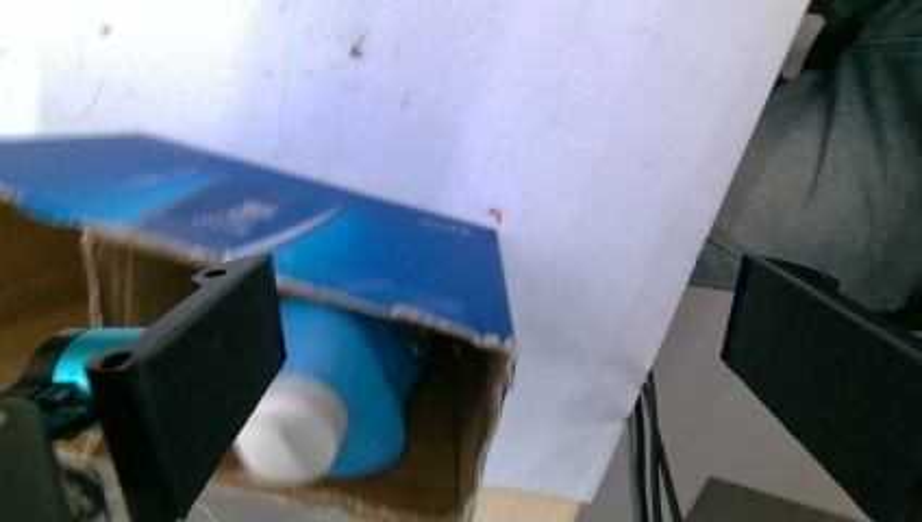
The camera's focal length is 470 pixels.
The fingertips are 21.0 centimeters off the table.
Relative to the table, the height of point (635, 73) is 0.0 centimeters.
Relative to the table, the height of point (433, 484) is 12.8 centimeters.
